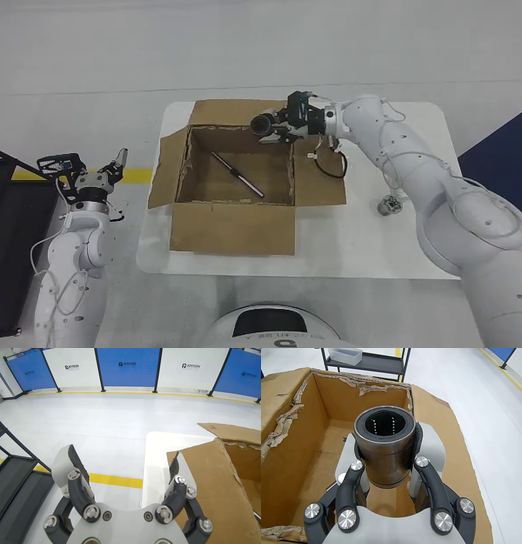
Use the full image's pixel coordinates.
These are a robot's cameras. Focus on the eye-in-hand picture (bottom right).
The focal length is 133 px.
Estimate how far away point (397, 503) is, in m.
0.29
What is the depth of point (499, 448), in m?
1.37
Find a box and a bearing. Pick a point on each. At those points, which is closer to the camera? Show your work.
Box: pixel (278, 453), depth ~ 21.0 cm
Bearing: pixel (383, 460), depth ~ 10.0 cm
Comparison: 10.0 < 21.0
Closer to the camera: bearing
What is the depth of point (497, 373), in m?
2.67
